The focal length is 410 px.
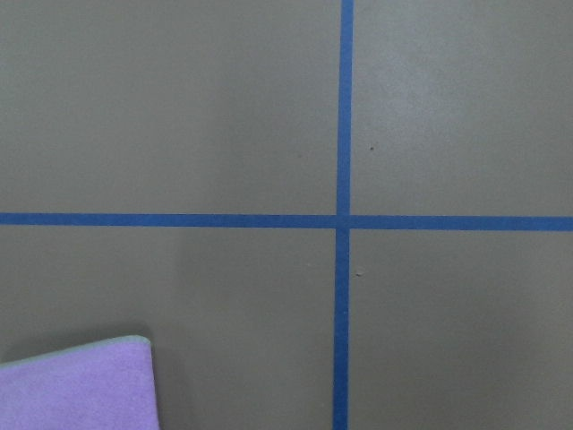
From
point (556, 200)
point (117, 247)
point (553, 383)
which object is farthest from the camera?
point (117, 247)

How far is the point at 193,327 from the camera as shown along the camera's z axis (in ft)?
0.987

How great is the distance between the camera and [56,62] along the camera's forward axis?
373 mm

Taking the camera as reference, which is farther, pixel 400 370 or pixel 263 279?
pixel 263 279

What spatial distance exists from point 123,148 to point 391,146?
21.7cm

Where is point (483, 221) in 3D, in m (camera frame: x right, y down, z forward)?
(0.135, 0.006, 0.287)

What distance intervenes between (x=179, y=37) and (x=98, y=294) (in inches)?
8.85

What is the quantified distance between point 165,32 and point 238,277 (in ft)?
0.738

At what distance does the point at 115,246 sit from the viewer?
0.325 m

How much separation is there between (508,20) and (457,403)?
0.927 ft

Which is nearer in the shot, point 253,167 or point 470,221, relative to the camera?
point 470,221

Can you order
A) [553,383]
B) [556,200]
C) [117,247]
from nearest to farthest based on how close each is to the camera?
1. [553,383]
2. [556,200]
3. [117,247]

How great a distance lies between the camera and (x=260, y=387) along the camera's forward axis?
0.285 meters

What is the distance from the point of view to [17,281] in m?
0.330

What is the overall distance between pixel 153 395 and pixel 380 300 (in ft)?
0.549

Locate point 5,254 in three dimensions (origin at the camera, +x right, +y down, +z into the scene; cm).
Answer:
(-23.0, 3.4, 33.7)

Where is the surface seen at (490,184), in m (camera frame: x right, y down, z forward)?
(0.143, -0.021, 0.292)

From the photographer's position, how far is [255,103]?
0.334 m

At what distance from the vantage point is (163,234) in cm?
32.1

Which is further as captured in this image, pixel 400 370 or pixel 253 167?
pixel 253 167

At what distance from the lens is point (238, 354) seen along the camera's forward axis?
292 mm

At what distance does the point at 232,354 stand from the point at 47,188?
208 millimetres

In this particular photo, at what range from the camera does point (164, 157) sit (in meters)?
0.335
